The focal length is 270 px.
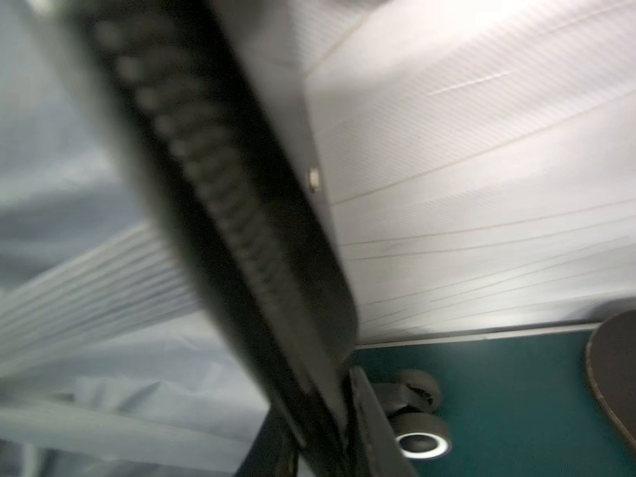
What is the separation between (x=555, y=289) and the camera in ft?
0.795

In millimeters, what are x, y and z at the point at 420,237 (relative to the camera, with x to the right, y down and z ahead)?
(79, 0, 208)

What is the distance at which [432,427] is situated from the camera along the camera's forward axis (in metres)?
0.220

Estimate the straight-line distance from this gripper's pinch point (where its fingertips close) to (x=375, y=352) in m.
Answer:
0.245

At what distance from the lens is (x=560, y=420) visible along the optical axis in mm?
232

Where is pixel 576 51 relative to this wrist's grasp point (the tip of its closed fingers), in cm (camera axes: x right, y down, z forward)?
(10.9, -12.2, 1.8)

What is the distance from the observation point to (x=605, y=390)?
0.729ft

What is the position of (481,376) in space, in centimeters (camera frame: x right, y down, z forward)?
(16.2, 12.8, 27.0)

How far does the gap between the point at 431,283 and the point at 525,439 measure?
14.2cm

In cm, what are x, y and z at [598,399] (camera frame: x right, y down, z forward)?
(22.9, 12.3, 22.5)

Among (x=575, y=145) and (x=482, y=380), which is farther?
(x=482, y=380)

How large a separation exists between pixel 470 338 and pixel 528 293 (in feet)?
0.249

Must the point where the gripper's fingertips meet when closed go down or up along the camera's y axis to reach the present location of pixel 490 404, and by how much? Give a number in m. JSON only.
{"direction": "down", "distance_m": 0.094}

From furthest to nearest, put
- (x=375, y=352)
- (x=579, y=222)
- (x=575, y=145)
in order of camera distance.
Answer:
(x=375, y=352), (x=579, y=222), (x=575, y=145)

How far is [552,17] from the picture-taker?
10.5cm

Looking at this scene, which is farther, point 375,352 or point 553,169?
point 375,352

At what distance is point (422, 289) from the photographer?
25.6cm

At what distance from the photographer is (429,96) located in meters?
0.131

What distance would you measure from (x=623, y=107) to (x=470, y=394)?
0.240m

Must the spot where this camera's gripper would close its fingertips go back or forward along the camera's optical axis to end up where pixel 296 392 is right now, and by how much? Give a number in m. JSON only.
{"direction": "back", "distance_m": 0.028}

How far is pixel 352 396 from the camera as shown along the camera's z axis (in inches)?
3.41

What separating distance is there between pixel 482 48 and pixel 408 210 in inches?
3.71

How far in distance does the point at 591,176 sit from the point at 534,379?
7.34 inches

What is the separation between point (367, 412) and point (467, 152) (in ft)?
0.453

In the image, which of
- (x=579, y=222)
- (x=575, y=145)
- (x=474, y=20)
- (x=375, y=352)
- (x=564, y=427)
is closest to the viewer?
(x=474, y=20)

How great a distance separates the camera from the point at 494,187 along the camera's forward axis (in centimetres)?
17.0

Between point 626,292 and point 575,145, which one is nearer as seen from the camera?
point 575,145
